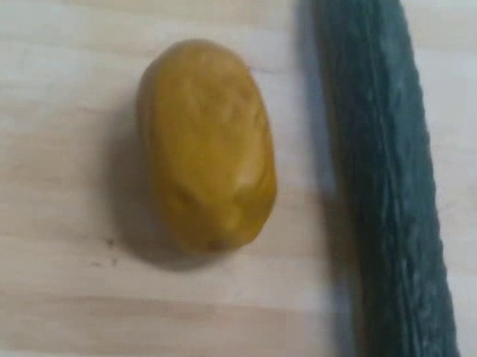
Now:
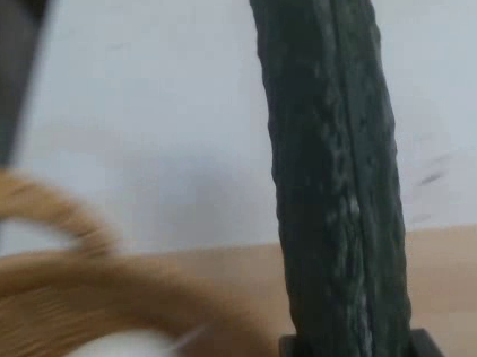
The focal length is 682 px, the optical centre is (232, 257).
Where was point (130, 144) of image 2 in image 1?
out of view
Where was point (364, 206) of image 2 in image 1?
moved
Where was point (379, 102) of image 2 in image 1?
moved
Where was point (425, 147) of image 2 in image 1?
out of view
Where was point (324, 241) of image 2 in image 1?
moved
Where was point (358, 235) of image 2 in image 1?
moved
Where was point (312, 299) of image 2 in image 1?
moved
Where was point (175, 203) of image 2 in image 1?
out of view
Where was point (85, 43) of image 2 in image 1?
out of view
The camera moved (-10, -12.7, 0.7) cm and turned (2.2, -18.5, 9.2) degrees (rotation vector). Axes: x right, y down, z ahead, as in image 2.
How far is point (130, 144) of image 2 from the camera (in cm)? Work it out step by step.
Match in image 1: out of view, so can't triangulate
Estimated depth ≈ 41.9 cm
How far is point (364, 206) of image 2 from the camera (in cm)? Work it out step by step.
Match in image 1: it moved, so can't triangulate
Estimated depth ≈ 15.4 cm
